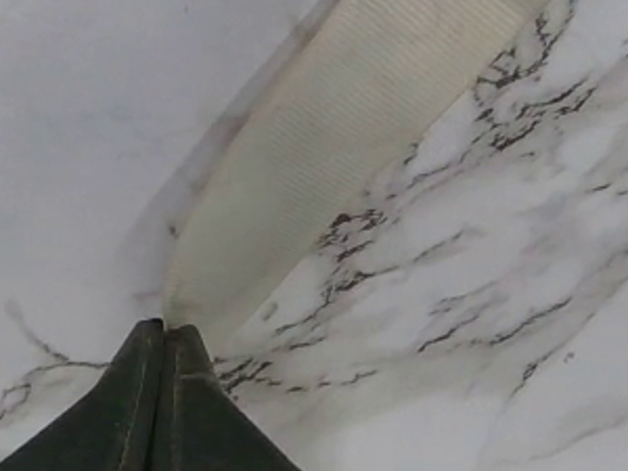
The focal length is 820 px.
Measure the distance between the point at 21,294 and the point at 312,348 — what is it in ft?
0.193

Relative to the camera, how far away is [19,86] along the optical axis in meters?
0.132

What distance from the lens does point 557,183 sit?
0.478 feet

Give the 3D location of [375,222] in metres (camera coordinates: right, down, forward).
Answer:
(0.011, -0.002, 0.149)

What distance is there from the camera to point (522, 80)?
0.443 ft

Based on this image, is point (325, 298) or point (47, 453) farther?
point (325, 298)

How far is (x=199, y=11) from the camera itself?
4.96 inches

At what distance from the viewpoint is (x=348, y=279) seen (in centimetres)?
15.6

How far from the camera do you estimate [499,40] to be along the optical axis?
13.0 cm

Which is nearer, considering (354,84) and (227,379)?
(354,84)

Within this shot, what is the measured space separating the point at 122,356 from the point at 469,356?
0.075 m

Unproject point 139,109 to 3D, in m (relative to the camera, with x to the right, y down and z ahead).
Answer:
(-0.029, -0.021, 0.135)

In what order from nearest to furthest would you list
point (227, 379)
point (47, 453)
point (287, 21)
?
point (47, 453), point (287, 21), point (227, 379)

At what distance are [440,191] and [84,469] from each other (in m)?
0.086

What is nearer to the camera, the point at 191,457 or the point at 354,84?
the point at 191,457

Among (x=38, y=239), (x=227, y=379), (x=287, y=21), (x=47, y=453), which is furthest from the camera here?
(x=227, y=379)

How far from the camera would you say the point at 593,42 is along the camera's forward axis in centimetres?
13.2

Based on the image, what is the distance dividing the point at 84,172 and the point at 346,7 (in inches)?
2.10

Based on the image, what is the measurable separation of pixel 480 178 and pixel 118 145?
0.204ft

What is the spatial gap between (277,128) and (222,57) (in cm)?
1.5

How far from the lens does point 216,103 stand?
135mm

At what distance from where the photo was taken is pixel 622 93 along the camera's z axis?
13.7 centimetres

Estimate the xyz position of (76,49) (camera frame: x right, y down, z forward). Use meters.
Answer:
(-0.038, -0.030, 0.128)
